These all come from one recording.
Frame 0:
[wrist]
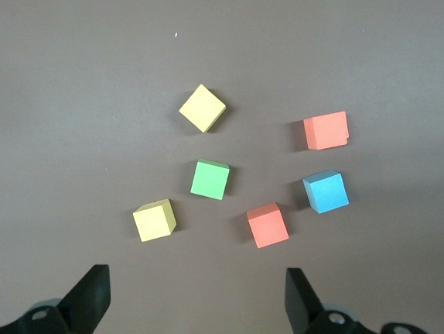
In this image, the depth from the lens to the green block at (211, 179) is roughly 56.1 centimetres.
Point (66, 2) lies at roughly 58.8 centimetres from the camera.
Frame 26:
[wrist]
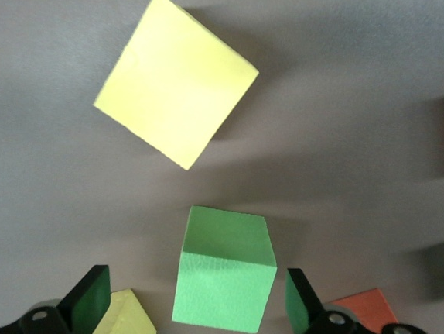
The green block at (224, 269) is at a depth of 18.7 centimetres.
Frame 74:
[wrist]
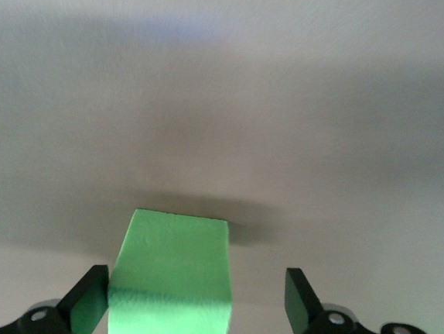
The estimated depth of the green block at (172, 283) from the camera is 13.8 centimetres.
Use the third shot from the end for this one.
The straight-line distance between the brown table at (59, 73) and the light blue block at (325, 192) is 57.7 centimetres.
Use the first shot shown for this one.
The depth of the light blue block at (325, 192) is 56.1 centimetres.
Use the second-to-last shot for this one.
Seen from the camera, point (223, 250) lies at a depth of 19.3 centimetres.
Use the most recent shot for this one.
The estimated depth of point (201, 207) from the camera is 18.3 centimetres.
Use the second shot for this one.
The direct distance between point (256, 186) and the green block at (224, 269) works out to 7.1 centimetres.
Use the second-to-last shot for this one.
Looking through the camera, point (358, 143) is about 21.6 centimetres away.
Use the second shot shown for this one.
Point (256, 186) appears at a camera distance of 23.2 centimetres.
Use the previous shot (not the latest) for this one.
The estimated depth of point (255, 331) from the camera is 20.5 centimetres.
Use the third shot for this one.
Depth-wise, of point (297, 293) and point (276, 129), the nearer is point (297, 293).
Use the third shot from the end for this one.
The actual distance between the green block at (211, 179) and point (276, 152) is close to 14.9 centimetres.
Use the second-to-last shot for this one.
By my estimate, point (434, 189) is 22.6 centimetres from the camera.
